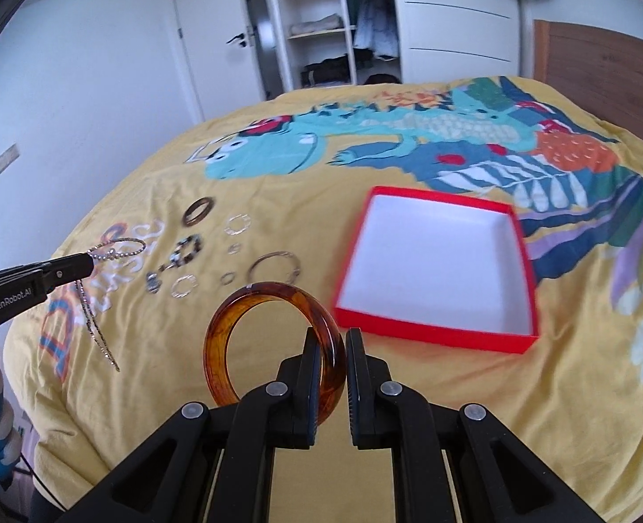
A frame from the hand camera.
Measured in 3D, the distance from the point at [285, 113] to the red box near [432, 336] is 920 millimetres.
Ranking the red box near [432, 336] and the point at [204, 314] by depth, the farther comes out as the point at [204, 314].
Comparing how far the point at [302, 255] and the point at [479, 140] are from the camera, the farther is the point at [479, 140].
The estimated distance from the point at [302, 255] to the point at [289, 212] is 104 millimetres.
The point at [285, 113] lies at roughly 881 millimetres from the camera.
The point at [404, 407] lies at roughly 65 millimetres from the camera.
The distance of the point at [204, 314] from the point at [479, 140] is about 665 millimetres.
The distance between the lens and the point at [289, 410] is 70 millimetres.
